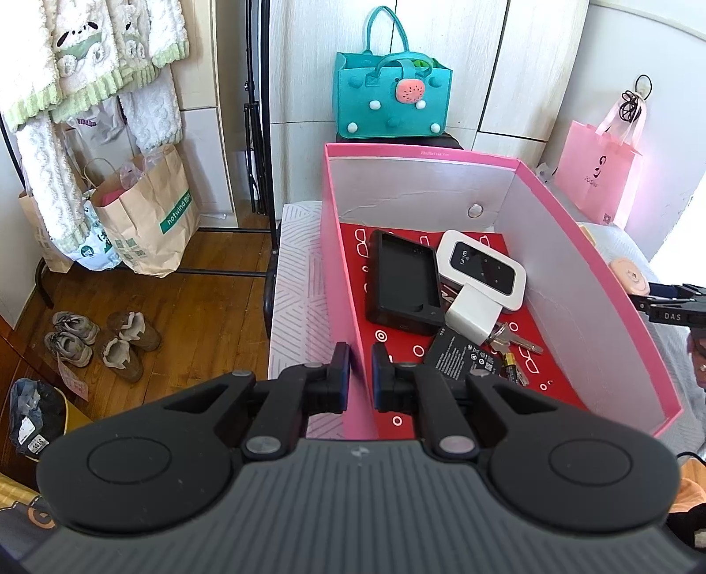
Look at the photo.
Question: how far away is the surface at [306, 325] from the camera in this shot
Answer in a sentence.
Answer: It's roughly 27.2 cm from the lens.

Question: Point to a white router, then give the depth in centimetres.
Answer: [483, 267], 30.6 cm

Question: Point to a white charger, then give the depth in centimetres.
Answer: [475, 316], 26.3 cm

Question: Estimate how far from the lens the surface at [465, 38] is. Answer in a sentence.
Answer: It's 77.8 cm away.

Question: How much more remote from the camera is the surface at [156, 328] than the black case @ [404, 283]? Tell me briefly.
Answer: 67.9 cm behind.

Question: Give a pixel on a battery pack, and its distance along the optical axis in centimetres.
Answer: [463, 356], 24.8 cm

